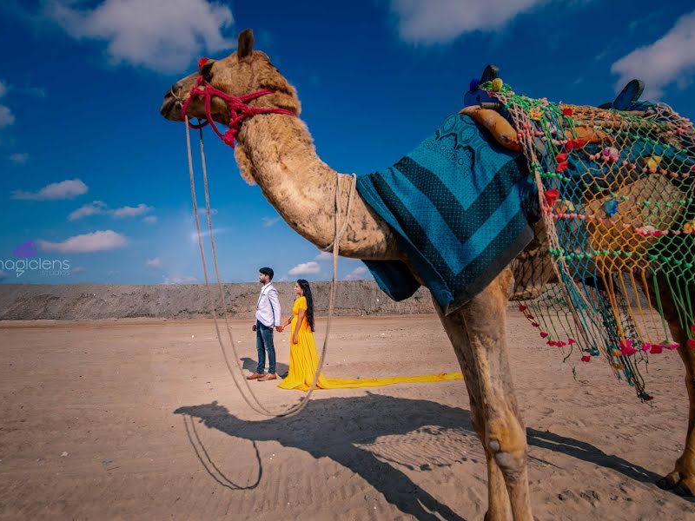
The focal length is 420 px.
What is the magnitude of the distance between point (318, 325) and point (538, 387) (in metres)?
14.6

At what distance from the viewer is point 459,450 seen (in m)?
3.99

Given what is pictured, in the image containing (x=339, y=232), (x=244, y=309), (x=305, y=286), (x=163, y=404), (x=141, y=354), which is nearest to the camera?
(x=339, y=232)

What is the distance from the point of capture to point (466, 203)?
7.10ft

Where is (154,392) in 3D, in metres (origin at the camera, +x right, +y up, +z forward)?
(-3.11, -2.14, 6.83)

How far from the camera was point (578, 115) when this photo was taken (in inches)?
108

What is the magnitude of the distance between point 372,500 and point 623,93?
387cm

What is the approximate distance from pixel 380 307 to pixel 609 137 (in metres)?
28.5

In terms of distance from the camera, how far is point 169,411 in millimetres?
5730

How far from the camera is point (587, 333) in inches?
89.2

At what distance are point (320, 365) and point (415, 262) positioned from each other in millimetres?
990

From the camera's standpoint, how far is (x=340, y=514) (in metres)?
3.01

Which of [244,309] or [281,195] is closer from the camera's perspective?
[281,195]

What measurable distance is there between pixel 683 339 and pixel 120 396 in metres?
7.20

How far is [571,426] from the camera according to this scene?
15.0 feet

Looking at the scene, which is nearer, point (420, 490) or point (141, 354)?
point (420, 490)

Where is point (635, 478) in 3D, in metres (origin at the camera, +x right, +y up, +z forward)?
(2.38, -1.80, 3.39)

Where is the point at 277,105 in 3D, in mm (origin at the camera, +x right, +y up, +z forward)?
(-436, 973, 2632)

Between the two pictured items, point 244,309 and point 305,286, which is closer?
point 305,286

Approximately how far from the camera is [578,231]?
7.75 ft

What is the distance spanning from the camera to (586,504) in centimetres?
301

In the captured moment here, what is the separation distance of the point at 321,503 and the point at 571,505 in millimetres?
1831

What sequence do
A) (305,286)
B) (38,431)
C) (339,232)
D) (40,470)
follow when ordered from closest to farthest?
(339,232) → (40,470) → (38,431) → (305,286)
